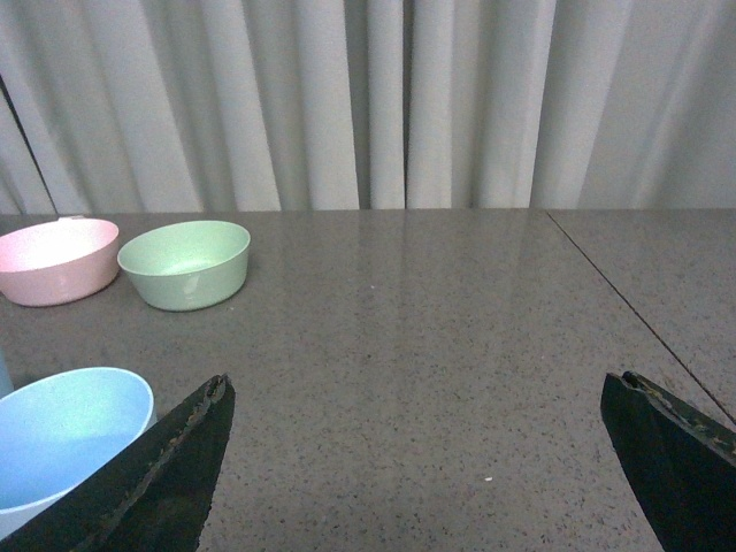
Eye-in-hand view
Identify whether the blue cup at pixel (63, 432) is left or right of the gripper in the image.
Left, that's it.
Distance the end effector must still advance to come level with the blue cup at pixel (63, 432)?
Estimated 0.080 m.
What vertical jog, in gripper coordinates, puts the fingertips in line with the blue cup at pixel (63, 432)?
You'd move 0.107 m down.
